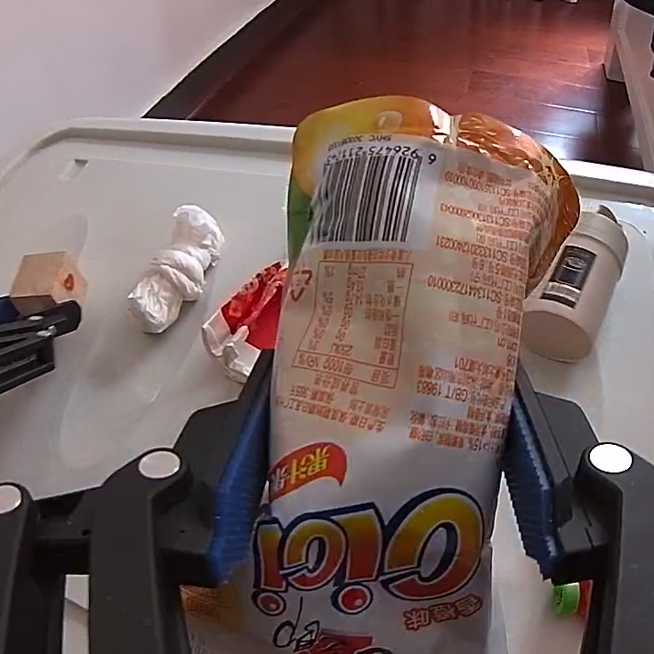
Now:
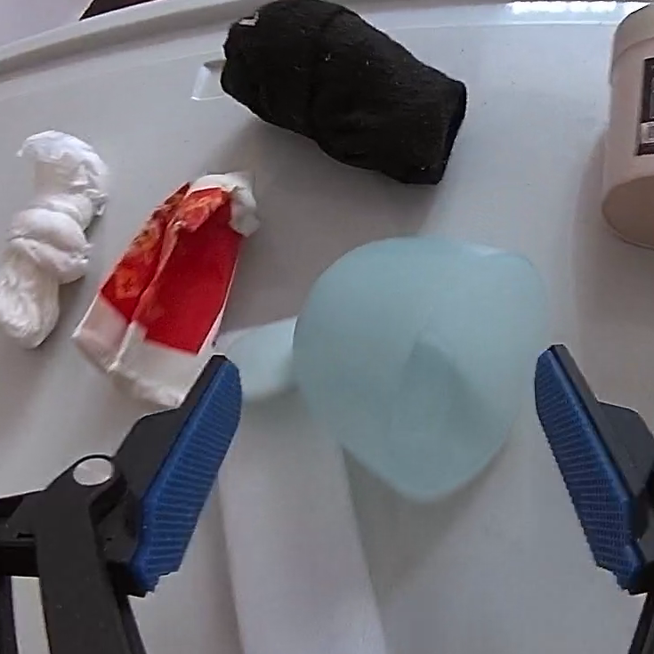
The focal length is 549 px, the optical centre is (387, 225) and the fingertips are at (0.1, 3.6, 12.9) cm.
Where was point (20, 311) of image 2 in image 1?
[157, 308]
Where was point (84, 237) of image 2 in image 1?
[203, 276]
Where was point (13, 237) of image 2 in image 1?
[161, 263]
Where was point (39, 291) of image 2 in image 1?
[171, 300]
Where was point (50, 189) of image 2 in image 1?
[186, 241]
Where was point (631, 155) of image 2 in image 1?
[537, 297]
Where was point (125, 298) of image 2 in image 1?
[231, 317]
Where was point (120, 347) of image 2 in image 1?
[228, 341]
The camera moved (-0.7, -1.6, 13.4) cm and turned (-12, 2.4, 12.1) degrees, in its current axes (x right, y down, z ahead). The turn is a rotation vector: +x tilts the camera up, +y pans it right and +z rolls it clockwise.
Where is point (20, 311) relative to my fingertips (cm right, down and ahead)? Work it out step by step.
In image 1: (157, 308)
Lens distortion: too large to triangulate
Depth by eye: about 16.2 cm
Right of the camera: about -13.0 cm
Down from the camera: about 3.1 cm
From the fingertips = (right, down, depth) - fingertips = (-13.0, 3.1, 16.2) - (0.1, 3.6, 12.9) = (-13.1, -0.5, 3.3) cm
Between the fingers? no
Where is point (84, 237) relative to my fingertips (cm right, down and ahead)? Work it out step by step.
In image 1: (203, 276)
Lens distortion: too large to triangulate
Depth by eye: about 19.1 cm
Right of the camera: about -11.8 cm
Down from the camera: about 0.4 cm
From the fingertips = (right, down, depth) - fingertips = (-11.8, 0.4, 19.1) - (0.1, 3.6, 12.9) = (-11.9, -3.2, 6.2) cm
Between the fingers? no
